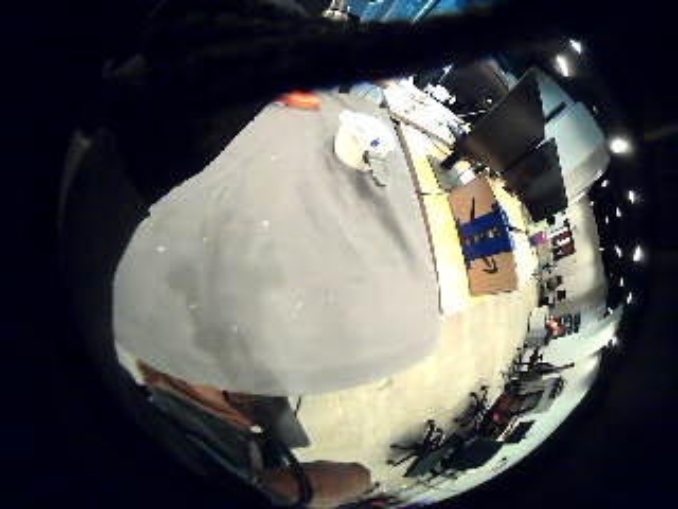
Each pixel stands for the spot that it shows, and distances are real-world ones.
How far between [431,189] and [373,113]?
34.5 cm

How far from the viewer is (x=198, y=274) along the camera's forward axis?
18.0cm

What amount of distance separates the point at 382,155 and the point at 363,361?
37.4 centimetres

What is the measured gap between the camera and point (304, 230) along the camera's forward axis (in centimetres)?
26.5

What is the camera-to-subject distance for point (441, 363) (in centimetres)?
92.6

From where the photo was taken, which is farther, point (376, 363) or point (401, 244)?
point (401, 244)

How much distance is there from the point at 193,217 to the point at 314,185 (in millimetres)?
219

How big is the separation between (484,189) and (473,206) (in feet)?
0.217

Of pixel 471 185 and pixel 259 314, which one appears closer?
pixel 259 314

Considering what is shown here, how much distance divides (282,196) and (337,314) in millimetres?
217

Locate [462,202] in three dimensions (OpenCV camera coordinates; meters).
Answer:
(0.415, -0.101, 0.478)

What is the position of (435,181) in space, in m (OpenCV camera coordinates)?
(0.355, -0.193, 0.556)

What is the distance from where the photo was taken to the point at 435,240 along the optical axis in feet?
1.429

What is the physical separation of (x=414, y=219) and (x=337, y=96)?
517mm

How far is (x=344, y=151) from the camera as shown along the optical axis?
32.7 centimetres

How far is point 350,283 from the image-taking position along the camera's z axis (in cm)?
26.3

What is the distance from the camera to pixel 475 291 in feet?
1.315

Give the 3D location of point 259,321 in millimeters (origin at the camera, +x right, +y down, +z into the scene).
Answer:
(-114, 124, 193)

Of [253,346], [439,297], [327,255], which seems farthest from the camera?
[439,297]

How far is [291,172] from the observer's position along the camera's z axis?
29.5 cm

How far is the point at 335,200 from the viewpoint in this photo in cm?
30.7

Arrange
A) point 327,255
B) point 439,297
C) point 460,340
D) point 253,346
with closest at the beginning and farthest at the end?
point 253,346, point 327,255, point 439,297, point 460,340

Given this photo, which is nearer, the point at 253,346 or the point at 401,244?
the point at 253,346
